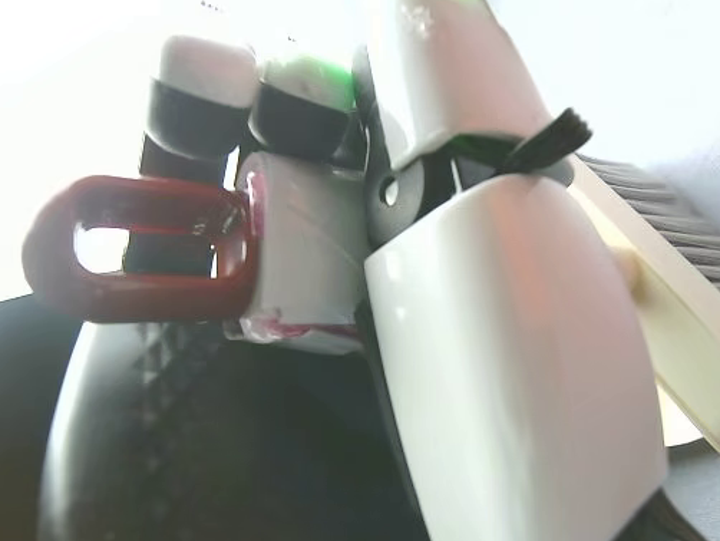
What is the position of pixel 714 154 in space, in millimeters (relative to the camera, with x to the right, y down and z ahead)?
(171, -57, 217)

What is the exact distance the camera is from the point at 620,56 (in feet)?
0.849

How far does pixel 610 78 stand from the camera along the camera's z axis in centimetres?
27.1

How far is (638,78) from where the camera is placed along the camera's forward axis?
0.821 ft

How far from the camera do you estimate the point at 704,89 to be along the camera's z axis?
0.215m

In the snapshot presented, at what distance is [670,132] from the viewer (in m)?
0.238

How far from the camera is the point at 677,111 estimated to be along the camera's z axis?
231 millimetres

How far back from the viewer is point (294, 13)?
1.443 ft

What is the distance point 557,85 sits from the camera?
12.44 inches

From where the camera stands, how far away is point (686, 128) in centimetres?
22.8
